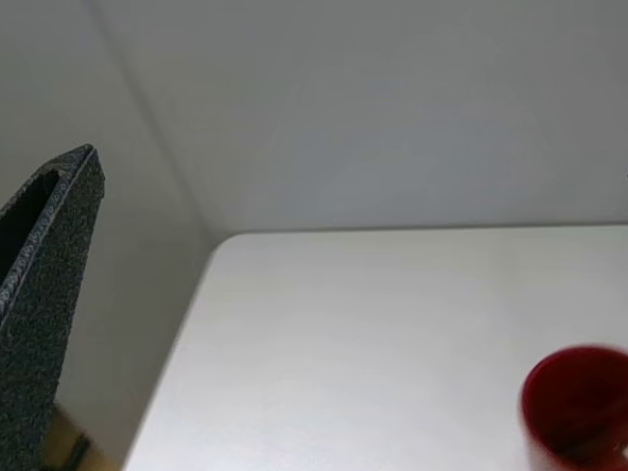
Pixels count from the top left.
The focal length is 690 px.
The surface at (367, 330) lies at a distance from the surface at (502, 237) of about 145 mm.
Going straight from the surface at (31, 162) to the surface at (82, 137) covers 87 mm.
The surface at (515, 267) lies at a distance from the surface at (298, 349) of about 191 mm.
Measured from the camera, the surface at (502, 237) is 594 mm away.
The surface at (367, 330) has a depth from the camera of 563 mm.
